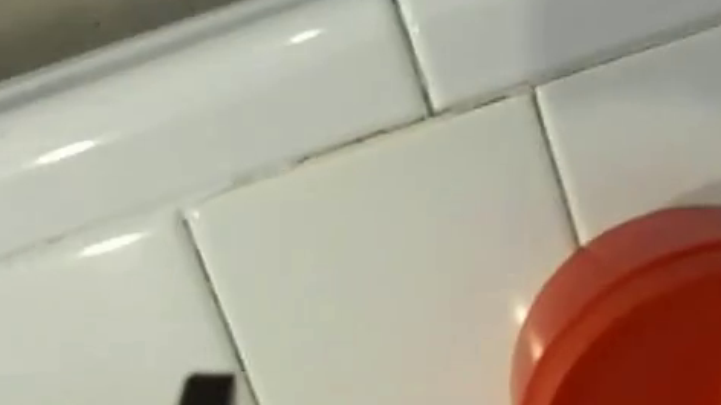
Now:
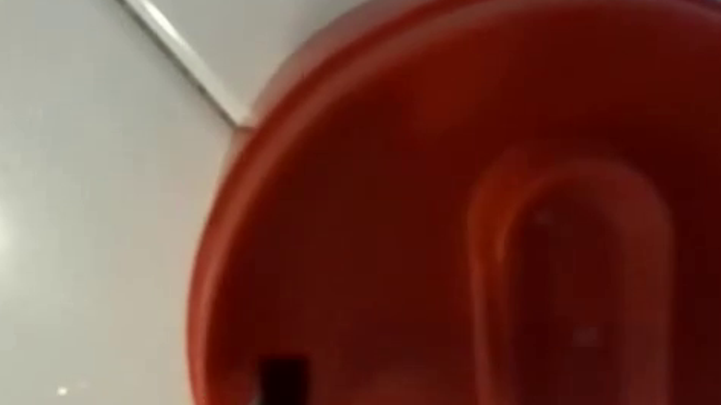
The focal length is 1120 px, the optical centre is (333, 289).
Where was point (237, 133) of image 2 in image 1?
[579, 251]
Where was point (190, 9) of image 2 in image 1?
[587, 168]
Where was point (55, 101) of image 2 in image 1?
[481, 188]
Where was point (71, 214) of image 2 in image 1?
[455, 258]
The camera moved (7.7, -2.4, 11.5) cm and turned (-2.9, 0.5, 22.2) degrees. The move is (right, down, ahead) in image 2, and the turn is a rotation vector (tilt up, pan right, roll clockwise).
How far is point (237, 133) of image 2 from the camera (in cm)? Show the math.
Match in image 1: (579, 251)
Lens distortion: small
Corrected for the turn = (579, 251) rotated by (2.9, -0.5, -22.2) degrees = (527, 107)
Parallax in x = 527 - 237 = 290 px
Pixels from centre = 527 - 333 = 194 px
Depth = (focal length · move right - pixels from centre · move ahead) / parallax = (1120 · 7.7 - 194 · 11.5) / 290 = (8624 - 2231) / 290 = 6393 / 290 = 22.0 cm
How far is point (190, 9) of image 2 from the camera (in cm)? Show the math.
Match in image 1: (587, 168)
Lens distortion: small
Corrected for the turn = (587, 168) rotated by (2.9, -0.5, -22.2) degrees = (503, 26)
Parallax in x = 503 - 190 = 313 px
Pixels from centre = 503 - 333 = 170 px
Depth = (focal length · move right - pixels from centre · move ahead) / parallax = (1120 · 7.7 - 170 · 11.5) / 313 = (8624 - 1955) / 313 = 6669 / 313 = 21.3 cm
